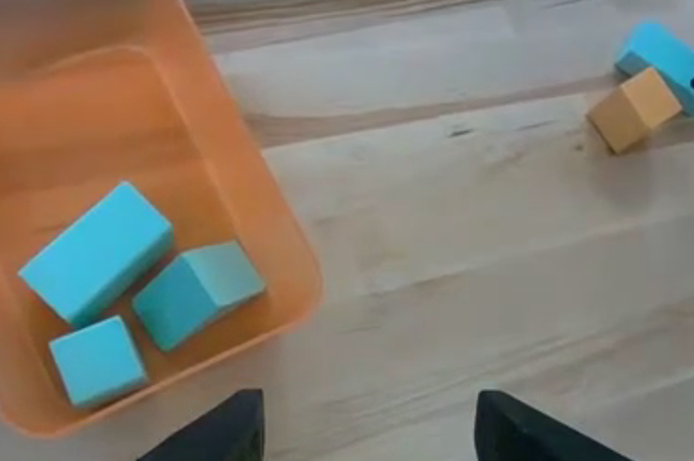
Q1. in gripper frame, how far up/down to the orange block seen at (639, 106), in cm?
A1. 5.3 cm up

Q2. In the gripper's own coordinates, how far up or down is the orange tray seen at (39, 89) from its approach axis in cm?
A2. 6.1 cm up

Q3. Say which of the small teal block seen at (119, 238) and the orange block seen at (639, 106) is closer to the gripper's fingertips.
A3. the small teal block

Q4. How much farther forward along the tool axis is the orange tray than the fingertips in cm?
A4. 21.8 cm

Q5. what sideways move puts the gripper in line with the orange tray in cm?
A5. 15.3 cm left

